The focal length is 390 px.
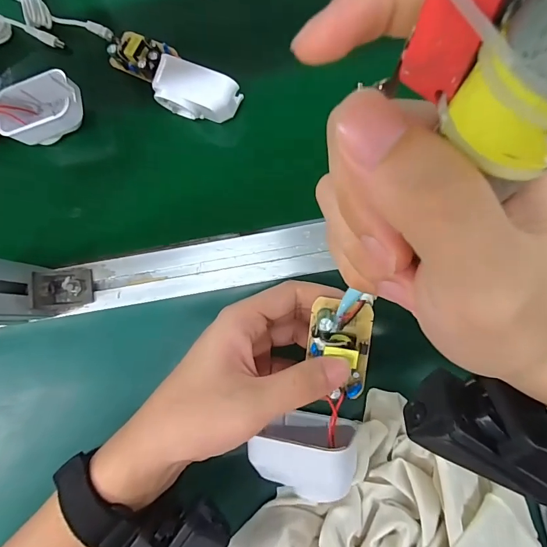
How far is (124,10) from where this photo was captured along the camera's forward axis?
52.0 cm

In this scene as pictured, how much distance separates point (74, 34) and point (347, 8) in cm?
37.0

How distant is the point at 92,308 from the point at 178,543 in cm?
18.2

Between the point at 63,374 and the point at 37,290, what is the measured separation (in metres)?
0.08

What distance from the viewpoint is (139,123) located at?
1.286 ft

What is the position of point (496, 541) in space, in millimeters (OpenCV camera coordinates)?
(129, 153, 241)

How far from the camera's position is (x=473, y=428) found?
164mm

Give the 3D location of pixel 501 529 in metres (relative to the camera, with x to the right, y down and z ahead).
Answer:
(0.134, 0.148, 0.244)

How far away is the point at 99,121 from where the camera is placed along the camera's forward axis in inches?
14.32

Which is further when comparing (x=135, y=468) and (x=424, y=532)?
(x=424, y=532)

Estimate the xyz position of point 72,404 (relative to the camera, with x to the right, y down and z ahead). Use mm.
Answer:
(-166, 106, 336)

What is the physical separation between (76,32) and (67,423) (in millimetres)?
352

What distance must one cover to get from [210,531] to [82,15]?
60.7cm

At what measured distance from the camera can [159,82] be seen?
0.30 meters

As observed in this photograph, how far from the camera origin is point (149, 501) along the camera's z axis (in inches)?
9.41

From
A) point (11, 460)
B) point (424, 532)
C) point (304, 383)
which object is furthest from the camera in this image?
point (11, 460)

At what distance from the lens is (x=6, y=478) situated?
0.33 metres

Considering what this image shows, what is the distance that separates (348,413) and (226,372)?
0.396 feet

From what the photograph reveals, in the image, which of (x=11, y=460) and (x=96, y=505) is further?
(x=11, y=460)

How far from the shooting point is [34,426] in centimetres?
32.7

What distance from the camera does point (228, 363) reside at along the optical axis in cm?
22.4

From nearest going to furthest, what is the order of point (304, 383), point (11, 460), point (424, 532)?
point (304, 383), point (424, 532), point (11, 460)

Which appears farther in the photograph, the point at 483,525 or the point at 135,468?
the point at 483,525
